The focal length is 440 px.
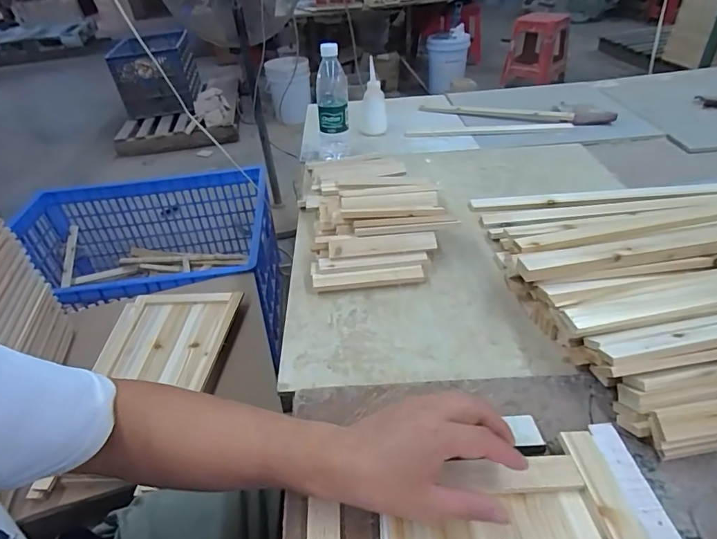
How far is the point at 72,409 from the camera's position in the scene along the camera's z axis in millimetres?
336

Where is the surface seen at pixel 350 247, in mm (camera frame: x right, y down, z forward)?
(-11, -33, 640)

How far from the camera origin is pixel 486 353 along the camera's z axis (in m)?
0.532

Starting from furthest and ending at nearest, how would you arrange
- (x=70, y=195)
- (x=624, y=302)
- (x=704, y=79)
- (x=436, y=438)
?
1. (x=70, y=195)
2. (x=704, y=79)
3. (x=624, y=302)
4. (x=436, y=438)

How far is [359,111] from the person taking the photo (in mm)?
1046

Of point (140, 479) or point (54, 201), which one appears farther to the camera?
point (54, 201)

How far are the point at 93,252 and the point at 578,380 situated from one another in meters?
1.768

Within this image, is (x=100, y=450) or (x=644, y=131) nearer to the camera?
(x=100, y=450)

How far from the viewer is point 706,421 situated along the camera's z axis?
1.331ft

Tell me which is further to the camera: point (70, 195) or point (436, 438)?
point (70, 195)

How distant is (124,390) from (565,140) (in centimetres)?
97.7

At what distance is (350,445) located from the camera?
34.6 centimetres

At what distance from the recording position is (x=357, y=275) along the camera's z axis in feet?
2.032

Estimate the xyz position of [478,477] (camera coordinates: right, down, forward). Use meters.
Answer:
(0.104, 0.182, 0.389)

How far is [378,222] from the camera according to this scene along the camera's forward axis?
0.650 metres

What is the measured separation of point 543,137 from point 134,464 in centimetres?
100.2

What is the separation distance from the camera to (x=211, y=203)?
5.431ft

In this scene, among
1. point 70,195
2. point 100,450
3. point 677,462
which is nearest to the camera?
point 100,450

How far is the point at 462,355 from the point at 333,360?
15.5 centimetres

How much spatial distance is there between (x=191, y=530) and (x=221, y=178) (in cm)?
130.9

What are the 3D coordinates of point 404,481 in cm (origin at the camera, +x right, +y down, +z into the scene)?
(3.5, 16.0, 33.4)

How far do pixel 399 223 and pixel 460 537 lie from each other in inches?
16.08

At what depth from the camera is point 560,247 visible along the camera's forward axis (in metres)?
0.568
